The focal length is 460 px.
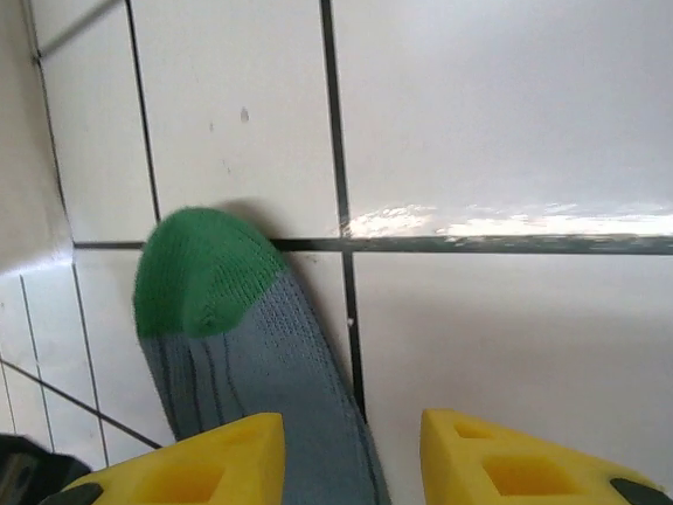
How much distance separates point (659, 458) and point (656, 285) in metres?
0.034

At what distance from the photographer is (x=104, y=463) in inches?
10.87

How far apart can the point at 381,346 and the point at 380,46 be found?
3.03 inches

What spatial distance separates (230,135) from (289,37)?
38 millimetres

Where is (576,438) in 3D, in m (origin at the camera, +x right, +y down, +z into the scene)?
(0.051, 0.039, 0.095)

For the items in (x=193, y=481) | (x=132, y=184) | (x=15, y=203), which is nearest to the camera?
(x=193, y=481)

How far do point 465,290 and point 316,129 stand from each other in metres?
0.061

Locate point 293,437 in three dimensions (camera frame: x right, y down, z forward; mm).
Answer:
(-14, 61, 150)

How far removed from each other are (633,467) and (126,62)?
0.214 metres

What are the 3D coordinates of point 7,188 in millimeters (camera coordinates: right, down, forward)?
(-168, -33, 237)

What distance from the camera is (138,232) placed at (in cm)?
20.5

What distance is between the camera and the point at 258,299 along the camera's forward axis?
14.9 centimetres

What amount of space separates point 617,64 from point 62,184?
0.864 feet

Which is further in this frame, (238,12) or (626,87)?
(238,12)

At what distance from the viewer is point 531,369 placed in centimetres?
10.0

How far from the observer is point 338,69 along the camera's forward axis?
0.401 feet

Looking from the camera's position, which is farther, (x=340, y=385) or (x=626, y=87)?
(x=340, y=385)

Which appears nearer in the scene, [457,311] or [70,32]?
[457,311]

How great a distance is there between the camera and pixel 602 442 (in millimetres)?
92

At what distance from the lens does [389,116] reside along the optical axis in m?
0.114

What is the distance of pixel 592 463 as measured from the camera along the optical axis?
0.065 m

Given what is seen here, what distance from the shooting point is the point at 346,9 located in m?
0.118

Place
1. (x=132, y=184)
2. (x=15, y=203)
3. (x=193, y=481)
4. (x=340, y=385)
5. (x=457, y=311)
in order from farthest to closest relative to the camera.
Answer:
1. (x=15, y=203)
2. (x=132, y=184)
3. (x=340, y=385)
4. (x=457, y=311)
5. (x=193, y=481)
